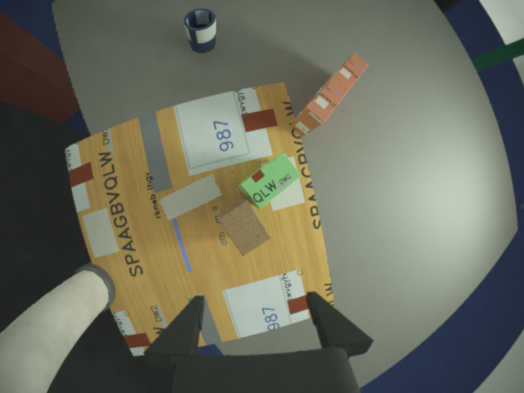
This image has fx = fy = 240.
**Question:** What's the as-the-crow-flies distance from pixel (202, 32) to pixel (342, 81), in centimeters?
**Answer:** 22

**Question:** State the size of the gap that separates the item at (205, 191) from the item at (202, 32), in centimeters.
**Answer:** 22

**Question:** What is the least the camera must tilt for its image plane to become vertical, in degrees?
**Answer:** 82

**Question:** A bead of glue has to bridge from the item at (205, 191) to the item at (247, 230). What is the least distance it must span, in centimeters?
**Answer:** 2

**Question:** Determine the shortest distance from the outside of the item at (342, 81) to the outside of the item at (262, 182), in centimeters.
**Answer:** 7

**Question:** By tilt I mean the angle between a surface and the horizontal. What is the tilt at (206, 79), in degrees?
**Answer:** 0

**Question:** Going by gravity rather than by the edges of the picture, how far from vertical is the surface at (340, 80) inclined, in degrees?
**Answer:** 90

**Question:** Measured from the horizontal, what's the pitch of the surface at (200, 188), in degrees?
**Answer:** 0

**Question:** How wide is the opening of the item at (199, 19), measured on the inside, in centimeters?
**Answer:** 4

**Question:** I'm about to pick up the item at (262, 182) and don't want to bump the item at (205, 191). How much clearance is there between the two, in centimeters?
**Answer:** 3

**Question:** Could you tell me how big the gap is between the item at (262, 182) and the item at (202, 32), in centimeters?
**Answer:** 22

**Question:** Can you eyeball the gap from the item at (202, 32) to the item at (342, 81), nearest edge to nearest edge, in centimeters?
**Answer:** 19

